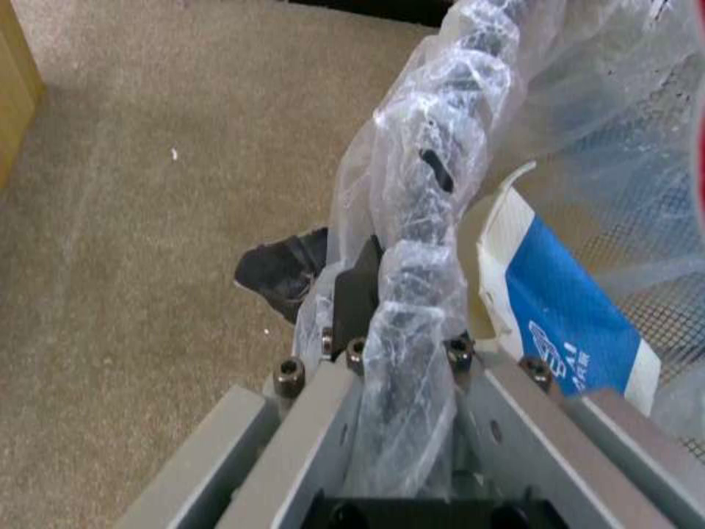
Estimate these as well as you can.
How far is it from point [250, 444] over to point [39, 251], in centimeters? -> 45.9 centimeters
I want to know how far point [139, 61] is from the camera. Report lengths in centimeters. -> 57.5 centimeters
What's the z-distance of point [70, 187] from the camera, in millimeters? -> 443 millimeters
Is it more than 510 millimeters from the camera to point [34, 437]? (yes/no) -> no
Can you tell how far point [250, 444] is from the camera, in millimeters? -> 77 millimeters
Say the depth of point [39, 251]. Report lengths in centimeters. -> 39.8 centimeters
